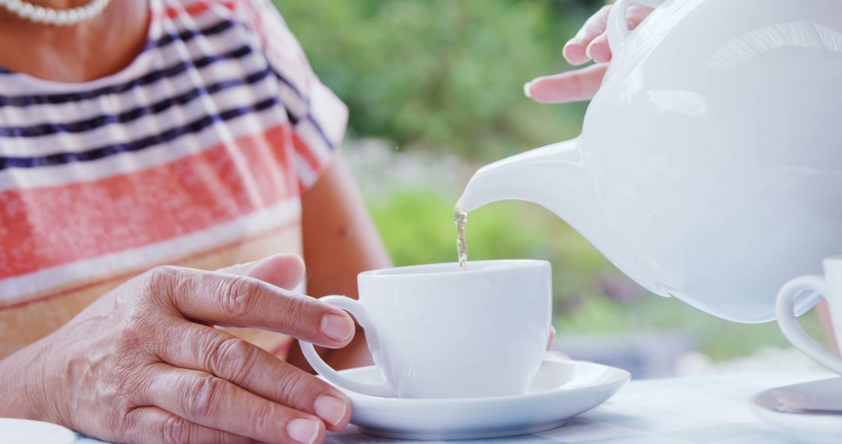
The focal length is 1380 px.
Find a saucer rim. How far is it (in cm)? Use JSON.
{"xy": [551, 392], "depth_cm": 60.3}
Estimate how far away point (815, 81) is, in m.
0.55
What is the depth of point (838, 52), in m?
0.56
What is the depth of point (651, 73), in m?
0.59
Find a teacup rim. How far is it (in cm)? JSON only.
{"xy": [456, 271], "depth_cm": 64.0}
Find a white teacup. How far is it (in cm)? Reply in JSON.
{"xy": [450, 329], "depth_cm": 62.3}
